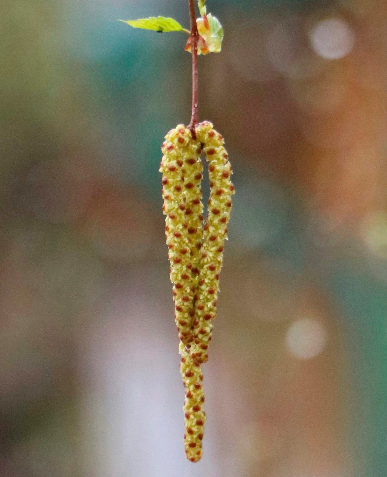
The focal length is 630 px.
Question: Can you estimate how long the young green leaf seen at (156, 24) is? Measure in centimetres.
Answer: 1.3

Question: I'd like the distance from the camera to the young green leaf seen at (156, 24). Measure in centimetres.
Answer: 11.6

